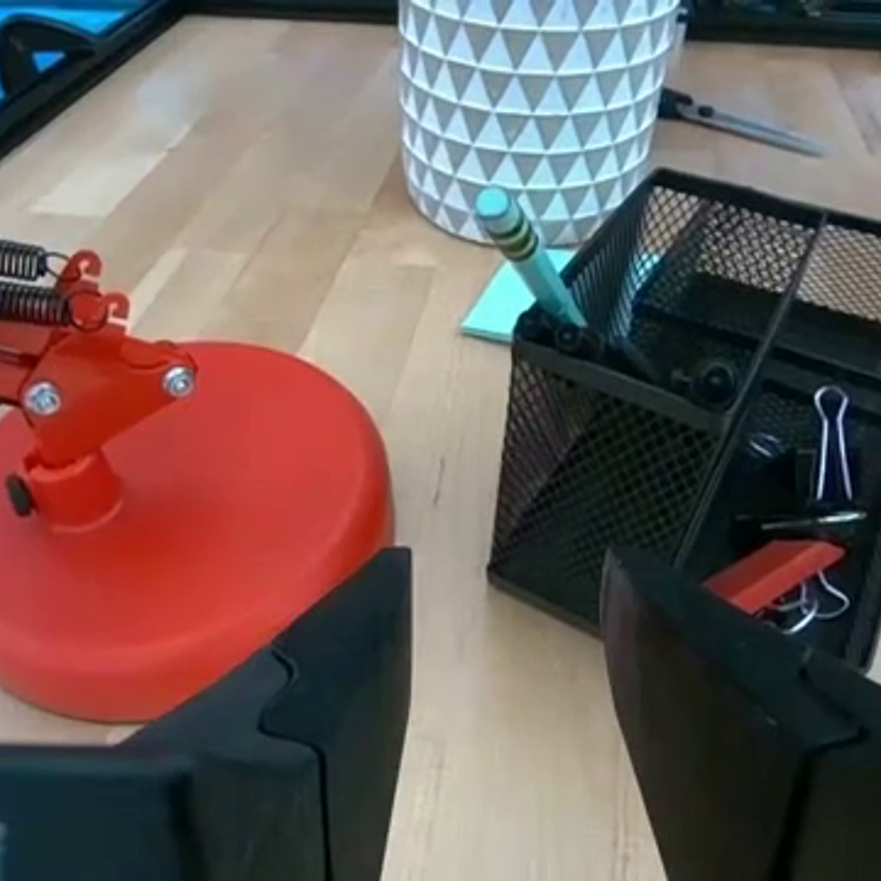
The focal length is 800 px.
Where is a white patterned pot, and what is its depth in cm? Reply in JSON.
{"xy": [532, 72], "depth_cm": 34.5}
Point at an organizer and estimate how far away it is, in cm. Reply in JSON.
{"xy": [732, 277], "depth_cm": 25.9}
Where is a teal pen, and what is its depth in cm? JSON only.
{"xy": [515, 236], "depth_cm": 14.5}
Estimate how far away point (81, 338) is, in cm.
20.9
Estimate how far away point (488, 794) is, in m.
0.21
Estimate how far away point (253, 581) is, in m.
0.22
